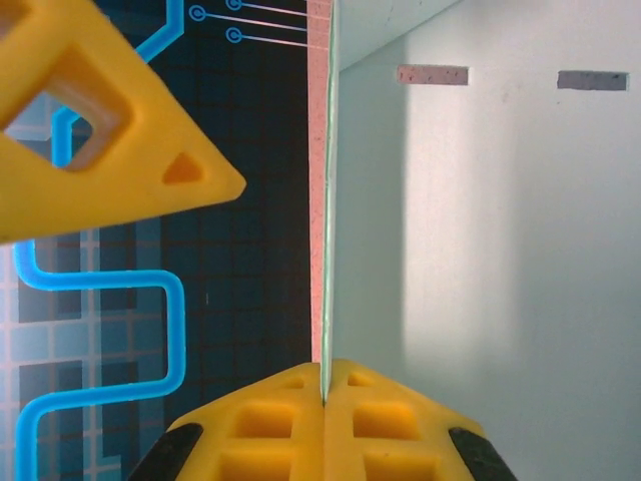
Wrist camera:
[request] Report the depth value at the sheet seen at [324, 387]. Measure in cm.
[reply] 7.5 cm
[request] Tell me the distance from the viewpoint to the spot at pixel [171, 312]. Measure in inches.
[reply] 16.1 in
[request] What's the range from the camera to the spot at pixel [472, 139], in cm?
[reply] 11.9 cm
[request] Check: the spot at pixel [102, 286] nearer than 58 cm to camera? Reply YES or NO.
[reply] YES
